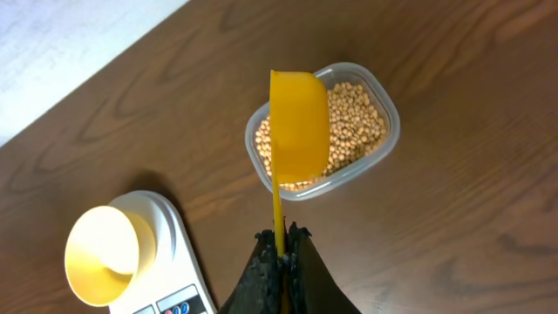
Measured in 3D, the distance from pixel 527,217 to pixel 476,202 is 5 cm.
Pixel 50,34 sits 43 cm from the camera.
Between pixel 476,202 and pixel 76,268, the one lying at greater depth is pixel 76,268.
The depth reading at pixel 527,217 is 29 cm.
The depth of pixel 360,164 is 29 cm.
